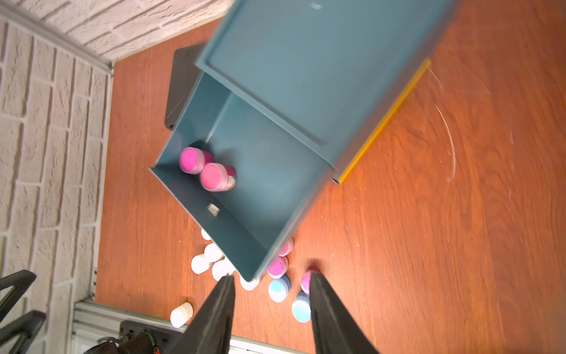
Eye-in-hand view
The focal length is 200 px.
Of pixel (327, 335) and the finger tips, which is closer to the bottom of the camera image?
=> pixel (327, 335)
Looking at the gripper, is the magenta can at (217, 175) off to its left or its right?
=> left
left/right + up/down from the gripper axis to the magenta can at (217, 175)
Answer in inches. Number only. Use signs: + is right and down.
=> [-2.9, 0.9]
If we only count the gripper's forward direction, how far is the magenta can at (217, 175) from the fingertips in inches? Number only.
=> 6.3
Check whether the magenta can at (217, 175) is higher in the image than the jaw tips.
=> yes
